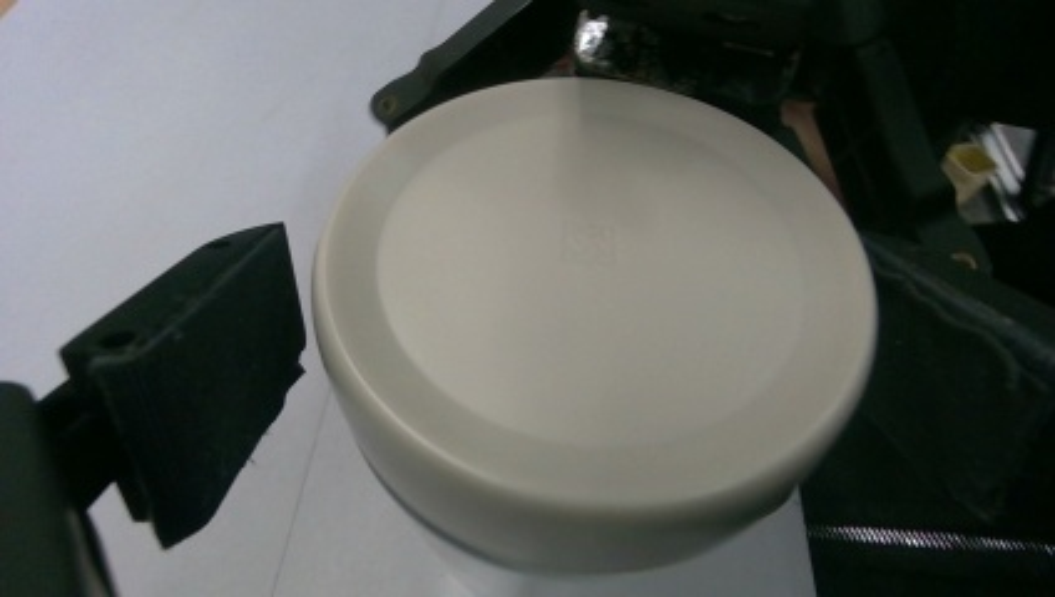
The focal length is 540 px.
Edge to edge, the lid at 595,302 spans 7.6 centimetres.
